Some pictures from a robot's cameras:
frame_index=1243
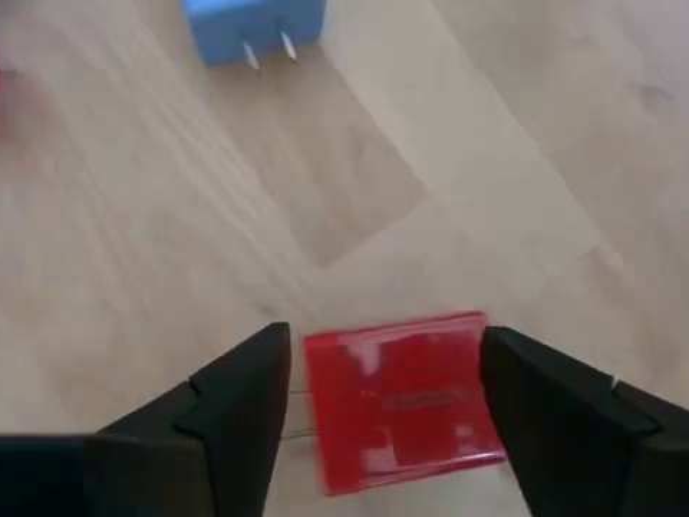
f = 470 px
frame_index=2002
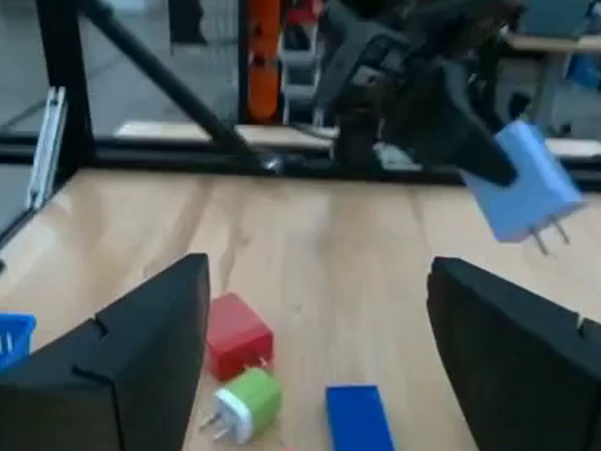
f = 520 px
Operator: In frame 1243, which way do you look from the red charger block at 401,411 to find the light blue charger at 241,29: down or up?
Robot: up
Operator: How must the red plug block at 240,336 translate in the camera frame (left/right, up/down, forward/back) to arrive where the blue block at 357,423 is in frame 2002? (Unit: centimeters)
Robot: right 7.3, down 3.8, back 5.2
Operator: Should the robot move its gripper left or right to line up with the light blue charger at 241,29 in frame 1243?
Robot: left
